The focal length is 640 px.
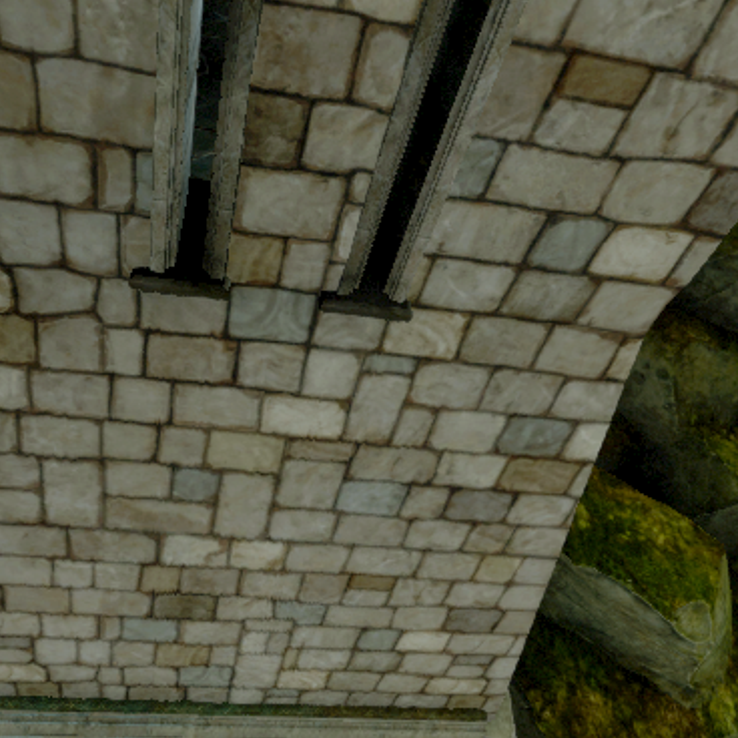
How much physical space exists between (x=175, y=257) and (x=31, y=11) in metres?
1.26

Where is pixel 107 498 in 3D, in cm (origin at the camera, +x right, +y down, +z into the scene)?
(-173, 83, 419)

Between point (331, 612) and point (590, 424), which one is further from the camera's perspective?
point (331, 612)

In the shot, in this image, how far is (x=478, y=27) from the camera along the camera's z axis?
7.92ft

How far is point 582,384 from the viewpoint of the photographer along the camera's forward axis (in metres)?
4.02

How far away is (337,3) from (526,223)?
54.9 inches

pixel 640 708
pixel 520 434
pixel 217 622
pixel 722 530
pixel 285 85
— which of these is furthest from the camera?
pixel 722 530

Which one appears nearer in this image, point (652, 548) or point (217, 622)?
point (217, 622)

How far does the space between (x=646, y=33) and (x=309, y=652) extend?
5182 millimetres

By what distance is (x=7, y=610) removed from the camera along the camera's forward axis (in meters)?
4.85

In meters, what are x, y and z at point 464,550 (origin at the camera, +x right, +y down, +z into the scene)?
(0.68, 1.31, 5.01)

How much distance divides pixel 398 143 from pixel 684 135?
4.08ft

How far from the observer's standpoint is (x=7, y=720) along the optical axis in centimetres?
563

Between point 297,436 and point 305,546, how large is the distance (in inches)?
44.5

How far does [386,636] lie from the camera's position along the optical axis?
5691 mm

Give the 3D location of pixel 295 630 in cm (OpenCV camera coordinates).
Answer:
(-63, 211, 549)

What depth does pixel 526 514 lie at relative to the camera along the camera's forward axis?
15.8 feet

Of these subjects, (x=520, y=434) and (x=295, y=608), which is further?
(x=295, y=608)

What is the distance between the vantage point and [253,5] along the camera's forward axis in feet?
7.12

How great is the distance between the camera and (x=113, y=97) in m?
2.40

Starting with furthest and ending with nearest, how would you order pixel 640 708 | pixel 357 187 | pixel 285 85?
pixel 640 708 > pixel 357 187 > pixel 285 85

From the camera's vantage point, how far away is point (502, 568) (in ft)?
17.1

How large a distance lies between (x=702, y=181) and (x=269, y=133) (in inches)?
78.2
